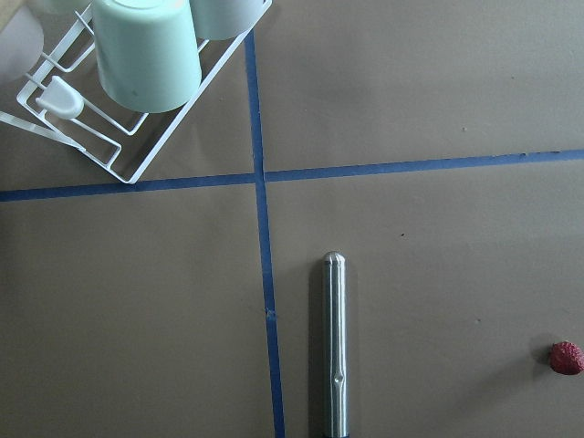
Prompt: Can you see a cup rack? True or false?
Response: true

Prompt: Say how far the surface at (479, 202) is from the steel muddler seen at (336, 350).
Response: about 203 mm

Prompt: Could you work out the distance between the surface at (78, 187) and the surface at (242, 157)?
Response: about 159 mm

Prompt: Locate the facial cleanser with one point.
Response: no facial cleanser in view

Prompt: At what distance from the camera does the surface at (302, 302) appear?
Response: about 414 mm

